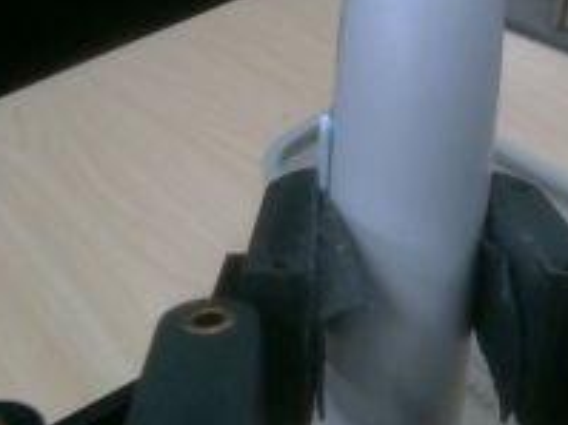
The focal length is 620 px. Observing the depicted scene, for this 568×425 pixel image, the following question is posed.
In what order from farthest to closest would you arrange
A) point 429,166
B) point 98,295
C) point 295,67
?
point 295,67, point 98,295, point 429,166

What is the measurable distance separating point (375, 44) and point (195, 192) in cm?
31.7

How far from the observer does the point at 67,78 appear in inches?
20.22

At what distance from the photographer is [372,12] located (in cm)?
8.6

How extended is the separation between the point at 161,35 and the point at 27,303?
0.942 ft

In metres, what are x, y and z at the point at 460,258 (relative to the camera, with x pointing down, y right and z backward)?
(0.007, 0.026, -0.090)

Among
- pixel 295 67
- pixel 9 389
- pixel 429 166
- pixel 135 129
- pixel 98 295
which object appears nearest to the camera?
pixel 429 166

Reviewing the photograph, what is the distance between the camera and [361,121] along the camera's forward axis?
8.8cm

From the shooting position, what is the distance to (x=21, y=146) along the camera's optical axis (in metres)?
0.45

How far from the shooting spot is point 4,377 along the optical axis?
1.037 feet

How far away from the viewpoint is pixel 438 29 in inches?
3.26

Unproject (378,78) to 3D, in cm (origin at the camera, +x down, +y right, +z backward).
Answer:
(-1.9, 1.3, -8.6)

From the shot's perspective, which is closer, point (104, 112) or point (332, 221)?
point (332, 221)

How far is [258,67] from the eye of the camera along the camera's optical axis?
496mm

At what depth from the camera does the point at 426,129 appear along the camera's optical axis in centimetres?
8.5

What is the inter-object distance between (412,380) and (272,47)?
0.45 metres

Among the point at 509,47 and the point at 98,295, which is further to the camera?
the point at 509,47

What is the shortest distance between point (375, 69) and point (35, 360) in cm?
28.6

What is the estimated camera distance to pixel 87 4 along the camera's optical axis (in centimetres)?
76.2

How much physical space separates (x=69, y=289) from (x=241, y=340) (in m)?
0.30

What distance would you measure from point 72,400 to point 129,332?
0.04m

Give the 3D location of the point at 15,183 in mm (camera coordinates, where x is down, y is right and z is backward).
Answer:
(-19, -174, -421)

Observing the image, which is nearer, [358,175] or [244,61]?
[358,175]
